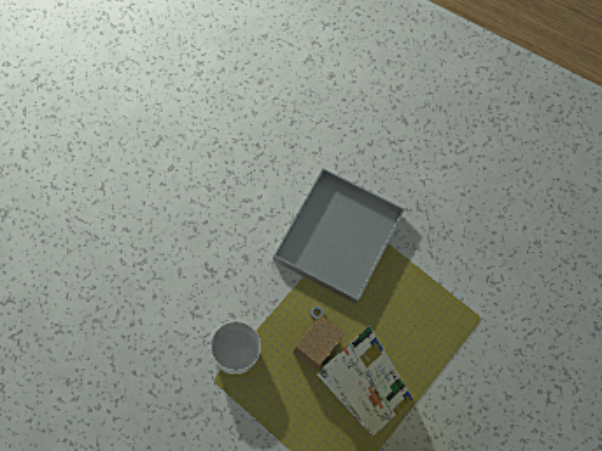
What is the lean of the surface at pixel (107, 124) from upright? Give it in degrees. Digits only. 90
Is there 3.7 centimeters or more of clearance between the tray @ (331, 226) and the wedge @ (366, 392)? Yes
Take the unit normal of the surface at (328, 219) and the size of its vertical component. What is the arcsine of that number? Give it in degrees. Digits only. 90
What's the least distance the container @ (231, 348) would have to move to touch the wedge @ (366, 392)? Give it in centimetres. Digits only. 9.6
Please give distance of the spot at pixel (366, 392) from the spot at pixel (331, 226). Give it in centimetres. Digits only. 28.5
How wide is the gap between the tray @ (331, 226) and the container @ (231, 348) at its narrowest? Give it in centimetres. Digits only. 12.5
